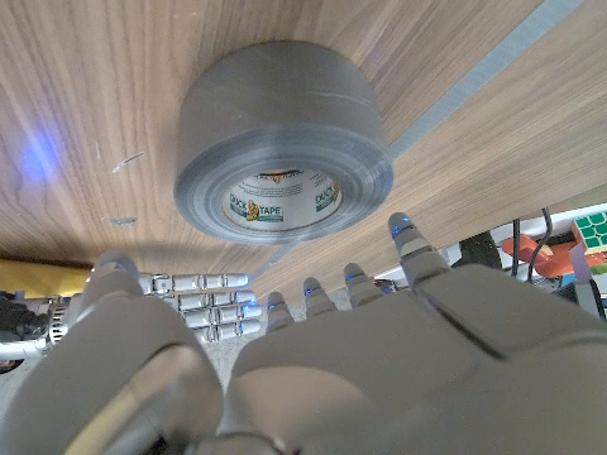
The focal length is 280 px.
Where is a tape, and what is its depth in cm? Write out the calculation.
Pixel: (278, 157)
Edges: (179, 137), (390, 150)
Size in the image = sqrt((390 - 179)**2 + (150 - 137)**2) = 211 px
Physical size ~ 11.2 cm
Depth = focal length * physical size / size in the image = 280 * 11.2 / 211 = 14.9 cm
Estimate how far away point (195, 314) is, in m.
0.332
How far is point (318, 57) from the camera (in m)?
0.140
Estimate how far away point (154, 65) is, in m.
0.148
